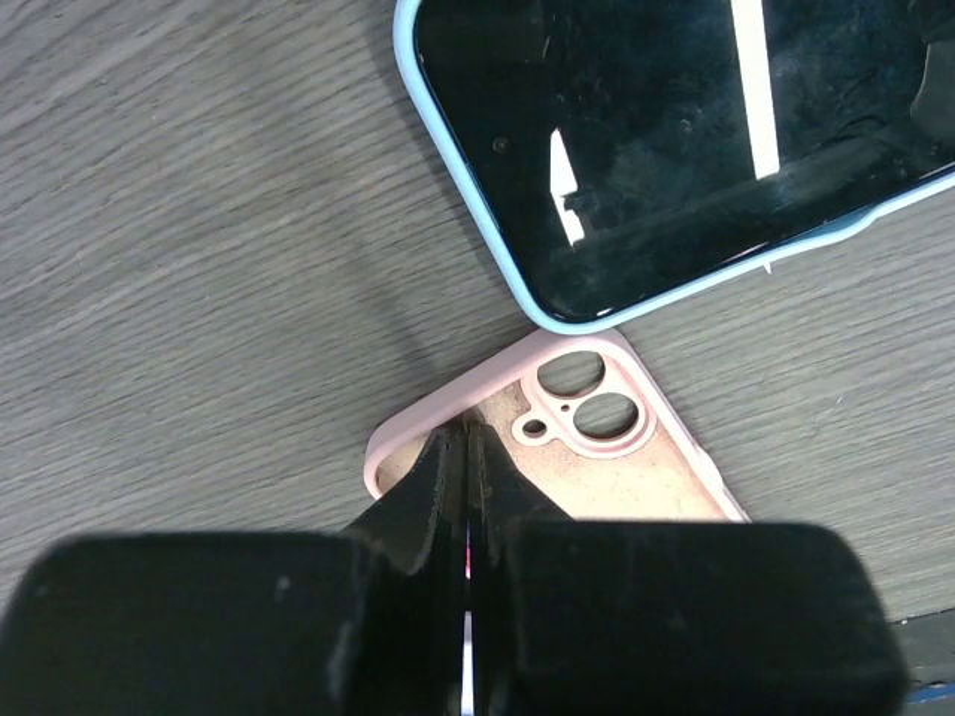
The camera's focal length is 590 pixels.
- how far sideways is the black-screened phone at [672, 133] from the tool tip
Use centimetres.
= 3.7 right
- Horizontally speaking, is the empty pink phone case at [633, 470] right of the tool tip?
= Yes
- Are the gripper and the light blue case at [473, 202] aligned to within 4 centimeters?
= No
